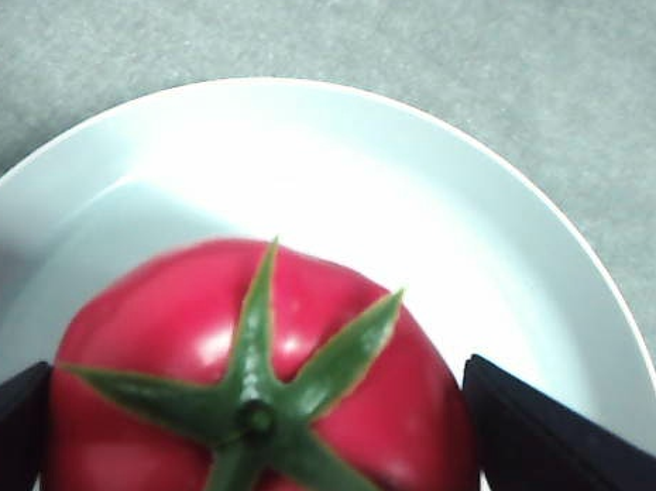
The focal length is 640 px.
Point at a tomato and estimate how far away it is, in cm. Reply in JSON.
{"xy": [184, 455], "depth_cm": 9.7}
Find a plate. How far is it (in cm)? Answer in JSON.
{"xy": [366, 182], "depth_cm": 18.5}
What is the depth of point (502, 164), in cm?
17.5
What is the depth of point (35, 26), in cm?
19.7
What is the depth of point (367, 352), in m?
0.101
